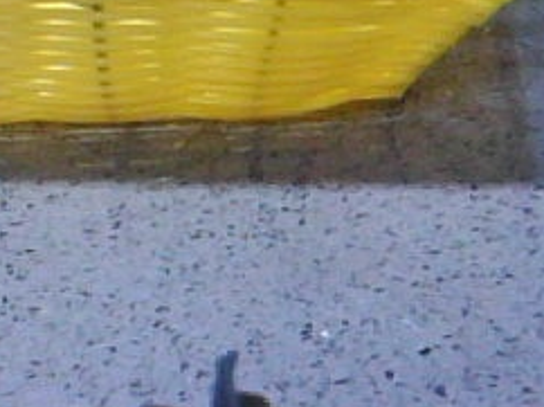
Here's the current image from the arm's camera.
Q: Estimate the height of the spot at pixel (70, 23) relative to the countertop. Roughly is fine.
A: ~4 centimetres
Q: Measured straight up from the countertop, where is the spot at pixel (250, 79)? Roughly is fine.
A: ~2 centimetres
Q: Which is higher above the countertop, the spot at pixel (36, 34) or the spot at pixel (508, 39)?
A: the spot at pixel (36, 34)
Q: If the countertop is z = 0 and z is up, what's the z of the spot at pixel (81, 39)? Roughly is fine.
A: ~4 centimetres
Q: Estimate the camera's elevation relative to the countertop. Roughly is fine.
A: ~15 centimetres
